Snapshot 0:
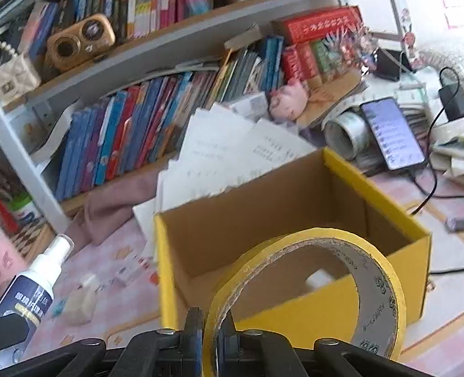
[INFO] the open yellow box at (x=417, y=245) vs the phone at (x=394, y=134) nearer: open yellow box
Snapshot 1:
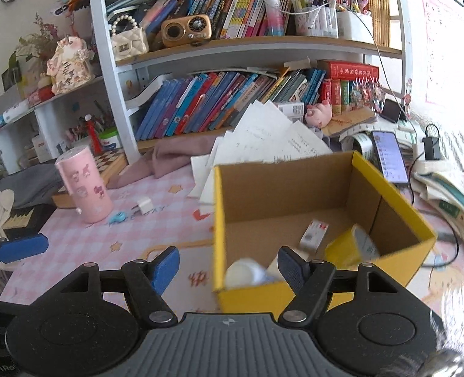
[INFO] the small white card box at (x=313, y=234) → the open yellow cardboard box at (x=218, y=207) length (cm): 17
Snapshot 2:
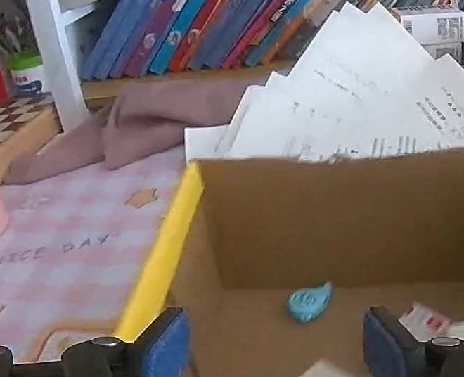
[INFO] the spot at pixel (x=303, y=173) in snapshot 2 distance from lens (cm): 34
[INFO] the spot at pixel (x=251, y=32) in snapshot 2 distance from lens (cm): 72
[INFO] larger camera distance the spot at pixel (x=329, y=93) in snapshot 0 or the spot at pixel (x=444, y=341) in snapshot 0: spot at pixel (x=329, y=93) in snapshot 0
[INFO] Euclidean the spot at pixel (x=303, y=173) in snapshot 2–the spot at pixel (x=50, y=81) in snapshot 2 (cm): 50
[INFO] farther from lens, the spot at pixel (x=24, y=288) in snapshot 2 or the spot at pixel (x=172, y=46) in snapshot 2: spot at pixel (x=172, y=46) in snapshot 2
